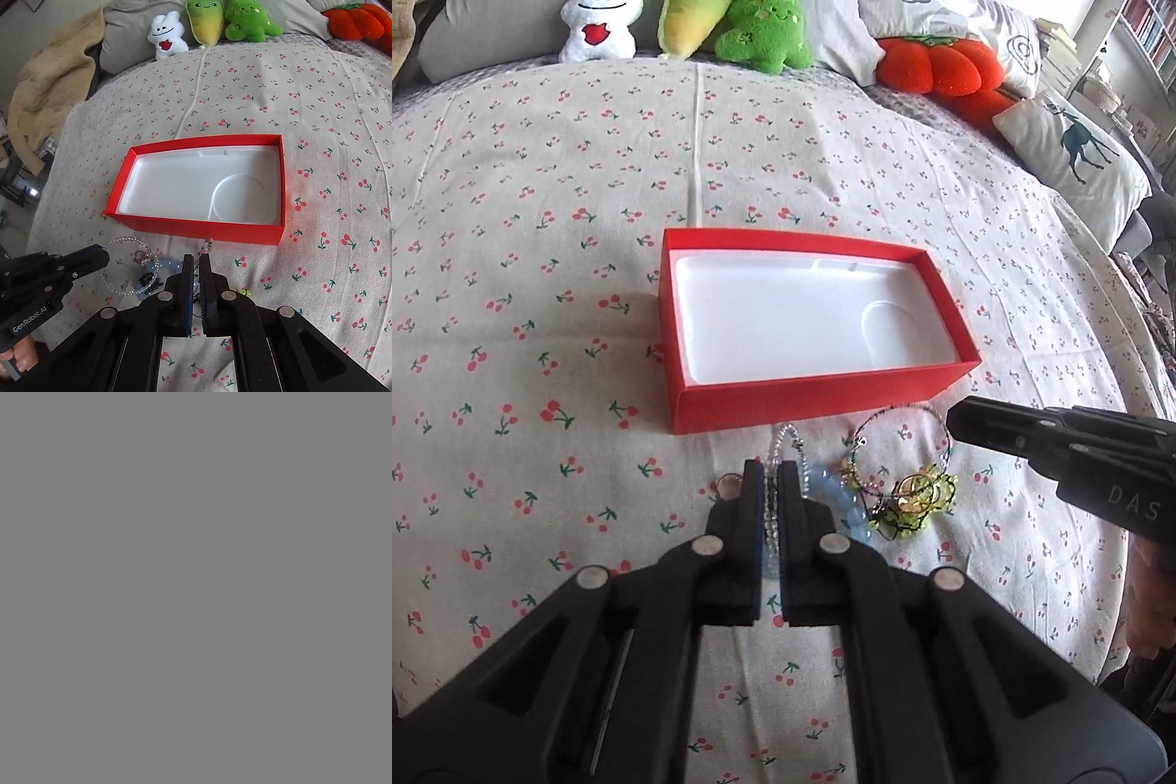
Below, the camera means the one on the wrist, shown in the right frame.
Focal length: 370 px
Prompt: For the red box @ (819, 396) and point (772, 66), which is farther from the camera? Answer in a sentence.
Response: Point (772, 66) is more distant.

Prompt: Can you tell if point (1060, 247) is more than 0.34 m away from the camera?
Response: yes

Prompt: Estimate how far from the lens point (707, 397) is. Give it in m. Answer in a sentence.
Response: I'd estimate 0.151 m.

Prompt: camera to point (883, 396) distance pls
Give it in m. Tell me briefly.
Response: About 0.211 m from the camera.

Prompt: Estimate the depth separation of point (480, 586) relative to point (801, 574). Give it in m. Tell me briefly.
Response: About 0.043 m further away.

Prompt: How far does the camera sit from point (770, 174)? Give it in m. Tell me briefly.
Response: Depth: 0.297 m.

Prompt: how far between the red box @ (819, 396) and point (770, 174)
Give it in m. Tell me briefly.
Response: Roughly 0.231 m in a straight line.

